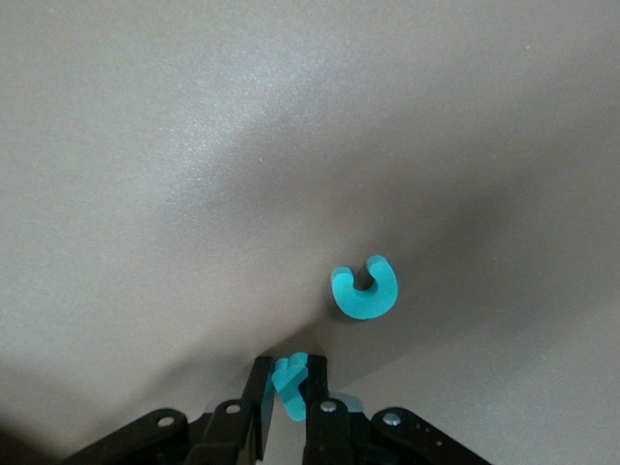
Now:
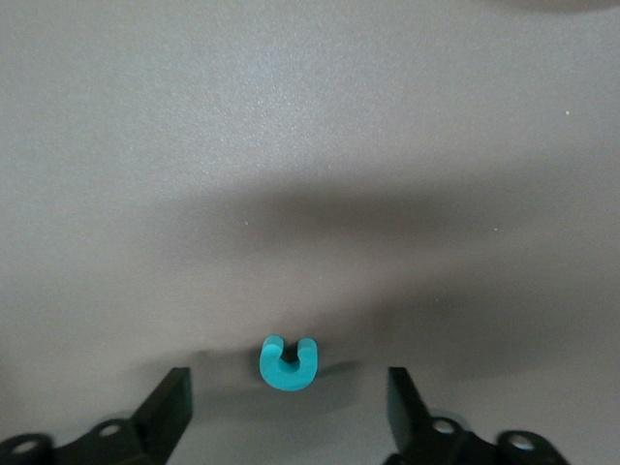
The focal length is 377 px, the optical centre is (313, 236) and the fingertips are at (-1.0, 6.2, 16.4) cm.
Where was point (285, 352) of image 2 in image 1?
[357, 280]
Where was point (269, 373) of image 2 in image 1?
[350, 305]
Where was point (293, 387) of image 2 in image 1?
[381, 309]
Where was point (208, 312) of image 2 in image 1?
[262, 270]
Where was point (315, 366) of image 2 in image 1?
[394, 279]
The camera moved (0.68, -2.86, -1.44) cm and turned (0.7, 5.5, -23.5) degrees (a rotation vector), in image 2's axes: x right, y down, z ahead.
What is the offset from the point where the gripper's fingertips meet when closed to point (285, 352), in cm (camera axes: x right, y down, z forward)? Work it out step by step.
Same point in image 1: (357, 280)
Lens distortion: small
With the camera's turn undone = (357, 280) rotated by (-0.7, -5.5, 23.5) degrees = (300, 291)
Parallax in y = 291 − 352 = -61 px
Pixels from centre = 291 − 236 = 55 px
Depth = (focal length × move down − pixels from centre × move ahead) ÷ parallax = (377 × (-2.86) − 55 × (-1.44)) ÷ (-61) = (-1078.22 − (-79.2)) ÷ (-61) = -999.02 ÷ (-61) = 16.4 cm
Right of the camera = (x − centre x) × depth ÷ focal length = (285 − 313) × 16.4 ÷ 377 = -1.2 cm
Down from the camera = (y − centre y) × depth ÷ focal length = (352 − 236) × 16.4 ÷ 377 = 5.0 cm
Offset = (right, down, depth) − fingertips = (-1.2, 5.0, 16.4) − (-1.0, 6.2, 16.4) = (-0.2, -1.2, 0.0) cm
Between the fingers? maybe
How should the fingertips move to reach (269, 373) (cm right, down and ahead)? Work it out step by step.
Same point in image 1: (350, 305)
Lens distortion: small
With the camera's turn undone = (350, 305) rotated by (-0.7, -5.5, 23.5) degrees = (283, 311)
Parallax in y = 311 − 373 = -62 px
Pixels from centre = 311 − 236 = 75 px
Depth = (focal length × move down − pixels from centre × move ahead) ÷ parallax = (377 × (-2.86) − 75 × (-1.44)) ÷ (-62) = (-1078.22 − (-108)) ÷ (-62) = -970.22 ÷ (-62) = 15.6 cm
Right of the camera = (x − centre x) × depth ÷ focal length = (269 − 313) × 15.6 ÷ 377 = -1.8 cm
Down from the camera = (y − centre y) × depth ÷ focal length = (373 − 236) × 15.6 ÷ 377 = 5.7 cm
Offset = (right, down, depth) − fingertips = (-1.8, 5.7, 15.6) − (-1.0, 6.2, 16.4) = (-0.8, -0.5, -0.8) cm
Between the fingers? yes
